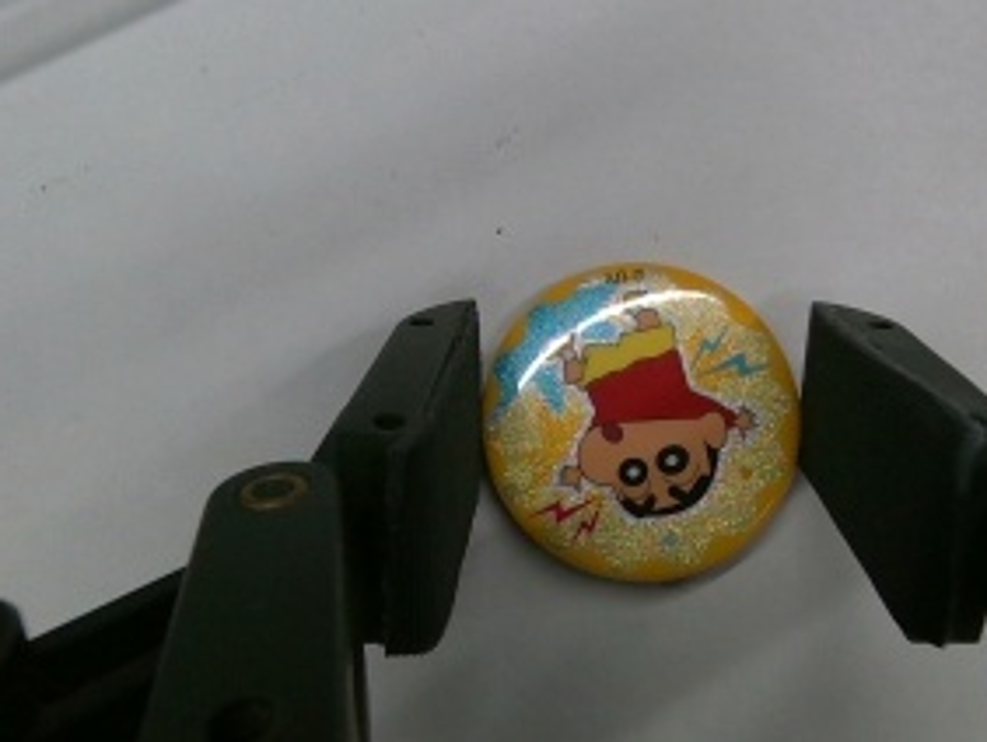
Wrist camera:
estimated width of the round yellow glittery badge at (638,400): 3.8cm.
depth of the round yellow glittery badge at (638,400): 10.4cm.
